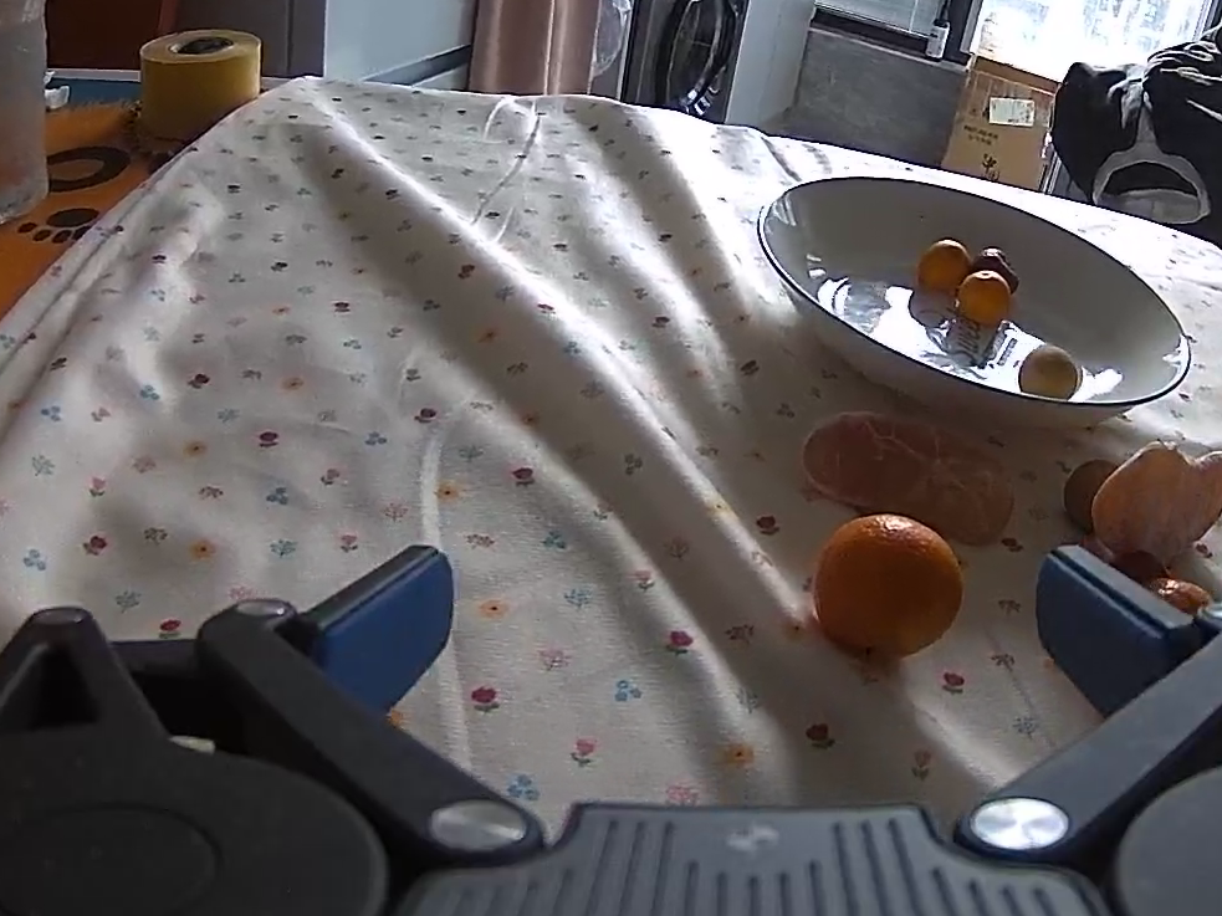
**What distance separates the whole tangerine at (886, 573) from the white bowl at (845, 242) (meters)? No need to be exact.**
0.25 meters

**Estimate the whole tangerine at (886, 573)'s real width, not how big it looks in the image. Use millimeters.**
42 millimeters

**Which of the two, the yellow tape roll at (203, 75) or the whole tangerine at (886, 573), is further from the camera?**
The yellow tape roll

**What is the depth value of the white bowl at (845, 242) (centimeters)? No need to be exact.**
46 centimeters

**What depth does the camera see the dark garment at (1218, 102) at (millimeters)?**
1210 millimeters

